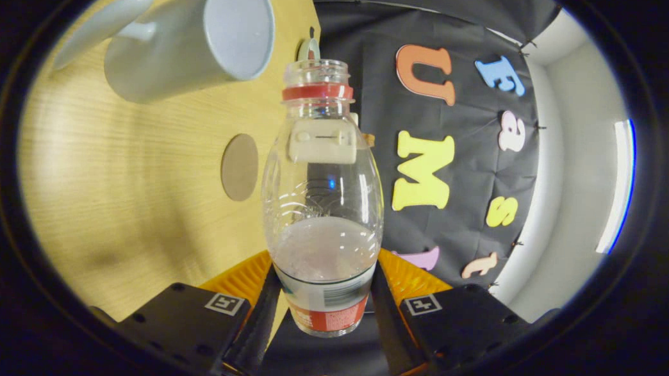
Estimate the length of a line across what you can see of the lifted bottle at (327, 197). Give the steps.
Physical size ≈ 5.7 cm
Opposite edges: (263, 201), (381, 194)
Size in pixels = √((381 − 263)² + (201 − 194)²) = 118 px
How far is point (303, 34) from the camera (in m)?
0.509
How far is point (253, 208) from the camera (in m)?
0.321
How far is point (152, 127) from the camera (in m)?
0.126
